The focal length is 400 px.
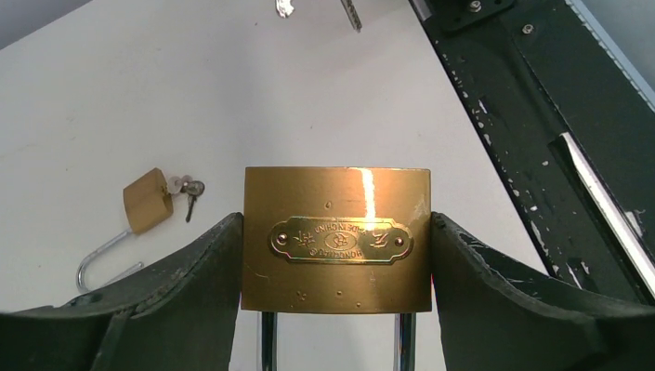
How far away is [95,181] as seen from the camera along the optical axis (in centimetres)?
47.4

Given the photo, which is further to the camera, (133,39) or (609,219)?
(133,39)

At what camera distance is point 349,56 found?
0.41 m

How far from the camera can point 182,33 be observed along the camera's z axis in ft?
1.69

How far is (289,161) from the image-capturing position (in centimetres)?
39.3

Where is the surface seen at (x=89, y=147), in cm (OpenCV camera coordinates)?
(-29.2, -4.7, 49.8)

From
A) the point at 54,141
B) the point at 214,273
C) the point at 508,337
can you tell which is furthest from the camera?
the point at 54,141

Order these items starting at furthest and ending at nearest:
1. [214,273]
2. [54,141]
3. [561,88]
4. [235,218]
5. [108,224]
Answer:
[54,141] → [108,224] → [561,88] → [235,218] → [214,273]

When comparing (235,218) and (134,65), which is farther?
(134,65)

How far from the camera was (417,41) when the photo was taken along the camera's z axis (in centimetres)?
39.1

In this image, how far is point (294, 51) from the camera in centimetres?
44.1

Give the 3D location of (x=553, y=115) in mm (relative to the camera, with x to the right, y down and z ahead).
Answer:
(186, -57, 318)

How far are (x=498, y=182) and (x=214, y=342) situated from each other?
0.27 m

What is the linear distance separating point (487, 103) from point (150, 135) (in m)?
0.37

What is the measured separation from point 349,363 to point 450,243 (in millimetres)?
230

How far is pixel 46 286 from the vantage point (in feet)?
1.45

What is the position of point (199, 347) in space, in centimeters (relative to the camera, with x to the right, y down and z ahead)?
(-3.0, 3.8, 9.6)

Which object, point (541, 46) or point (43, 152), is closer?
point (541, 46)

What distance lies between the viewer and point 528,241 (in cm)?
29.6

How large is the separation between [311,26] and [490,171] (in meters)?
0.26

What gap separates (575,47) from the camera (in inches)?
12.93

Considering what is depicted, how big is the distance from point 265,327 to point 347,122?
27.0cm

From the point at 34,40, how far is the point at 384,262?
72.8 centimetres
